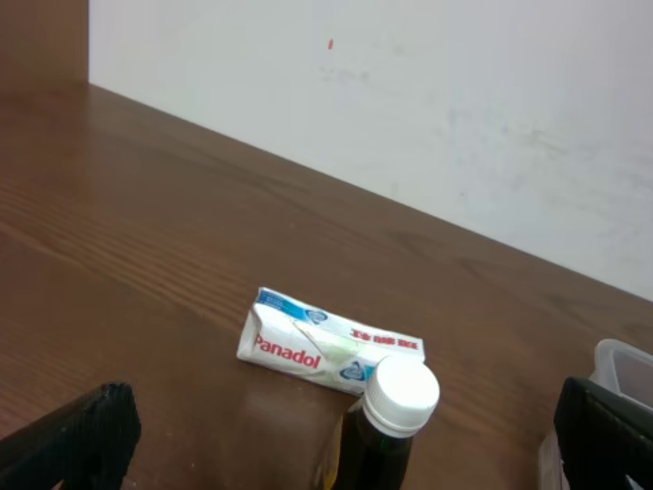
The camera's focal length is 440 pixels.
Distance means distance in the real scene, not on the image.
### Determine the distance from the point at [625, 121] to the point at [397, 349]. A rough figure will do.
Just about 0.42 m.

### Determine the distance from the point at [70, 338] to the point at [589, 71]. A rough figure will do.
Just about 0.57 m.

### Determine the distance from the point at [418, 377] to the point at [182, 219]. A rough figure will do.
Just about 0.33 m.

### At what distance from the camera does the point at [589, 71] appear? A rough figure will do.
Roughly 0.49 m.

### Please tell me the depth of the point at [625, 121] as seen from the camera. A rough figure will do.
The depth is 0.50 m.

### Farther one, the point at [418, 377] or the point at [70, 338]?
The point at [70, 338].

